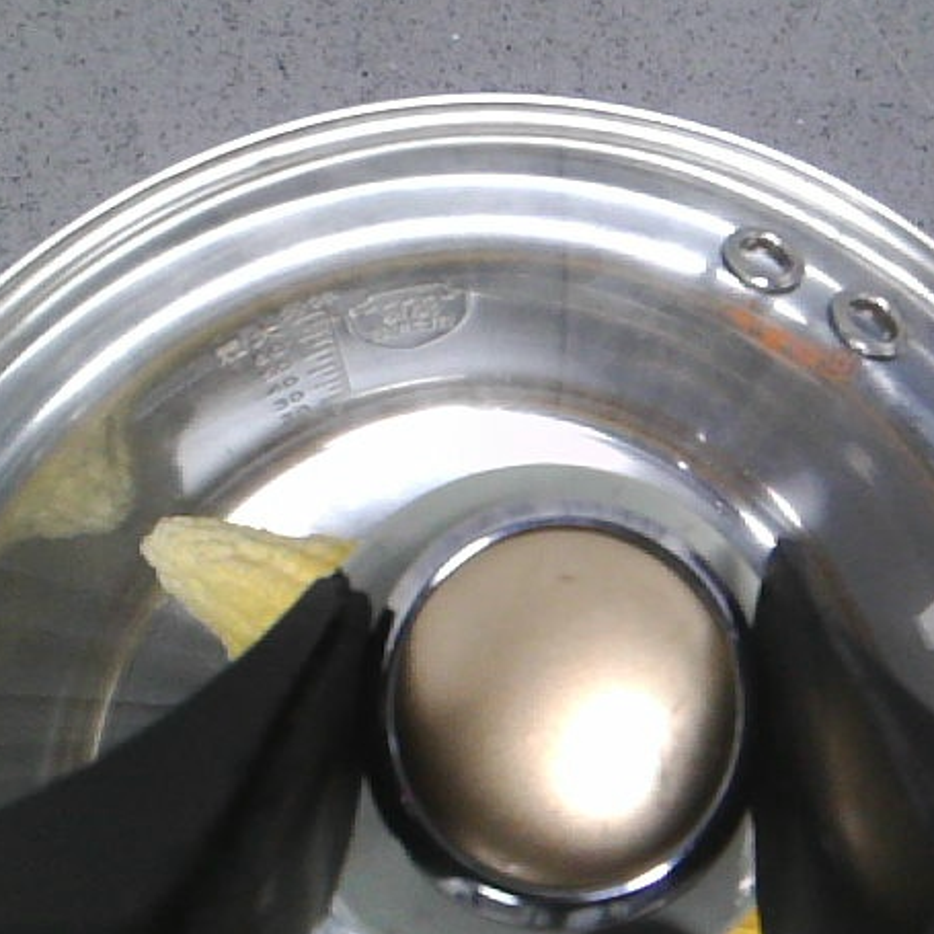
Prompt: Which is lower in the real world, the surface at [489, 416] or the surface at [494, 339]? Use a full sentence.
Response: Of the surface at [489, 416] and the surface at [494, 339], the surface at [489, 416] is lower.

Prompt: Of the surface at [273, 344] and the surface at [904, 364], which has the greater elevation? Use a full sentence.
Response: The one that's higher is the surface at [904, 364].

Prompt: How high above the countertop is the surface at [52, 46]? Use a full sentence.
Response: Relative to the countertop, the height of the surface at [52, 46] is 0.000 m.

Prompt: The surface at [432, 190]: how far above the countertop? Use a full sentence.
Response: Relative to the countertop, the height of the surface at [432, 190] is 0.137 m.

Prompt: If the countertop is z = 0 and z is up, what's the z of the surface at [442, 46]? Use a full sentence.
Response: Measured up from the countertop, the surface at [442, 46] is at 0.000 m.

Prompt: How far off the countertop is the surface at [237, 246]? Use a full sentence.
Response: The surface at [237, 246] is 0.135 m above the countertop.

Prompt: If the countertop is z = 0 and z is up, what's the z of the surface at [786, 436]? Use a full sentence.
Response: Relative to the countertop, the height of the surface at [786, 436] is 0.105 m.

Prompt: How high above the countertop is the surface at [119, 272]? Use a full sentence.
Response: Relative to the countertop, the height of the surface at [119, 272] is 0.138 m.

